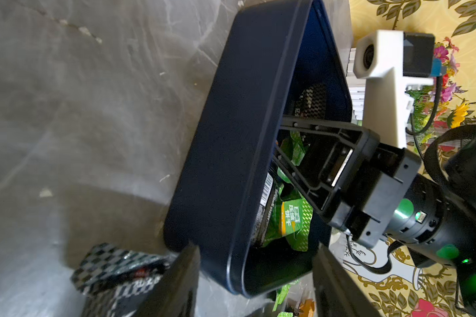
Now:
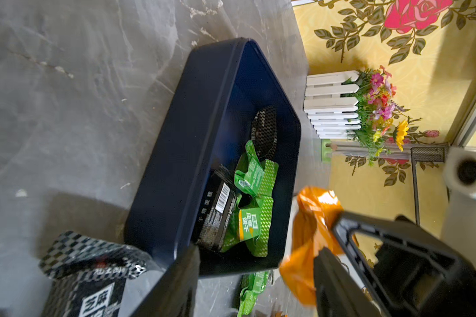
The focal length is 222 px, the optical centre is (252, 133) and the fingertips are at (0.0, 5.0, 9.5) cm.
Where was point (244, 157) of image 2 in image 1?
[288, 143]
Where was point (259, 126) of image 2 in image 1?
[305, 107]
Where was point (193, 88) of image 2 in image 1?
[241, 60]
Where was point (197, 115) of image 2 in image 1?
[249, 94]
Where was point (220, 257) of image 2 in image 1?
[261, 253]
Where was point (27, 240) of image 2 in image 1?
[56, 247]
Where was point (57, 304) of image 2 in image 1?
out of view
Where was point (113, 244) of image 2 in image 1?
[154, 256]
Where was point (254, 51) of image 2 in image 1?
[315, 13]
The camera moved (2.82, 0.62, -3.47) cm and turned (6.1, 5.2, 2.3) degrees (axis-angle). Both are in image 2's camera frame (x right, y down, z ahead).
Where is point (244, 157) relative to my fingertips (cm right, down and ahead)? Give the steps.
Match in image 1: (288, 143)
Lens distortion: small
Without the rotation = (288, 143) rotated by (-6.1, -5.2, -2.3) degrees = (269, 166)
Parallax in x = 269 - 244 = 25 px
Pixels from centre = 269 - 252 = 17 px
Depth = (focal length * move right - pixels from centre * move ahead) / parallax = (222 * 2.82 - 17 * (-3.47)) / 25 = (626.04 - (-58.99)) / 25 = 685.03 / 25 = 27.4 cm
Right of the camera: about -0.9 cm
Down from the camera: about 2.7 cm
Offset = (right, down, depth) - fingertips = (-0.9, 2.7, 27.4) - (0.0, 5.0, 9.5) = (-0.9, -2.3, 17.9) cm
Would closing now pinch that exact spot? no
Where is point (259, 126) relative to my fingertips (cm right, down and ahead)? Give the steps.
Match in image 1: (305, 107)
Lens distortion: small
Without the rotation = (305, 107) rotated by (-6.1, -5.2, -2.3) degrees = (283, 129)
Parallax in x = 283 - 259 = 24 px
Pixels from centre = 283 - 252 = 31 px
Depth = (focal length * move right - pixels from centre * move ahead) / parallax = (222 * 2.82 - 31 * (-3.47)) / 24 = (626.04 - (-107.57)) / 24 = 733.61 / 24 = 30.6 cm
Right of the camera = (x - centre x) * depth / focal length = (259 - 252) * 30.6 / 222 = 1.0 cm
Down from the camera = (y - centre y) * depth / focal length = (126 - 133) * 30.6 / 222 = -1.0 cm
Offset = (right, down, depth) - fingertips = (1.0, -1.0, 30.6) - (0.0, 5.0, 9.5) = (1.0, -6.0, 21.1) cm
Would closing now pinch that exact spot? no
